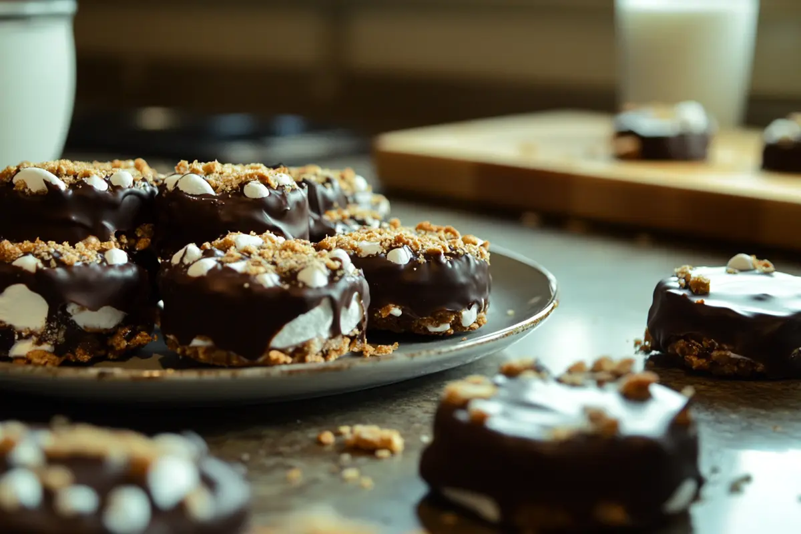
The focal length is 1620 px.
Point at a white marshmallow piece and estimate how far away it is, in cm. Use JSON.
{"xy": [306, 326], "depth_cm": 50.4}
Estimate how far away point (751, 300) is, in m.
0.559
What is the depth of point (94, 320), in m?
0.523
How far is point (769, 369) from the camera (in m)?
0.557
